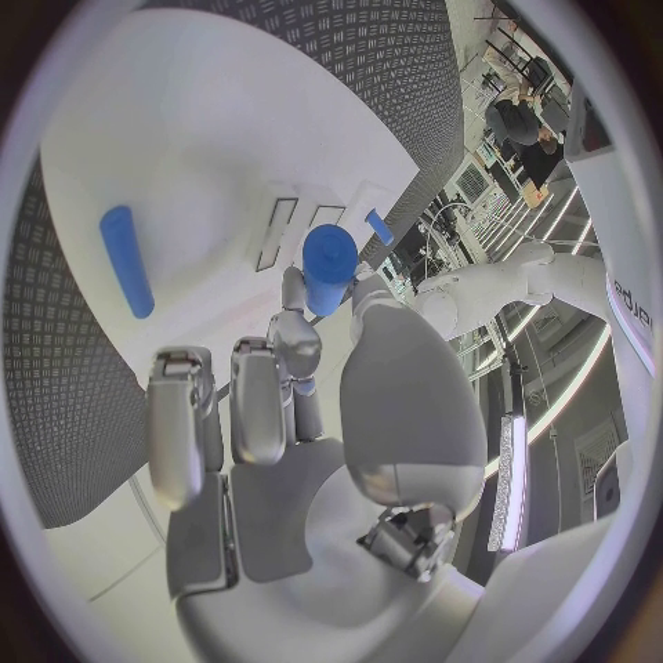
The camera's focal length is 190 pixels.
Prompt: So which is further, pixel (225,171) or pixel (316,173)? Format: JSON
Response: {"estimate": "pixel (316,173)"}

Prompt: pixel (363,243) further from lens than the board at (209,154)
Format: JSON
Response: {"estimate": true}

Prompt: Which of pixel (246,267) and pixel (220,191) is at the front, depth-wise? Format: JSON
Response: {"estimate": "pixel (220,191)"}

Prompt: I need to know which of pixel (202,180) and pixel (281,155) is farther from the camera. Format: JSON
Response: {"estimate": "pixel (281,155)"}

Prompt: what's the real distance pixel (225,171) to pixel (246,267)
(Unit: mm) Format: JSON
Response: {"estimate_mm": 75}

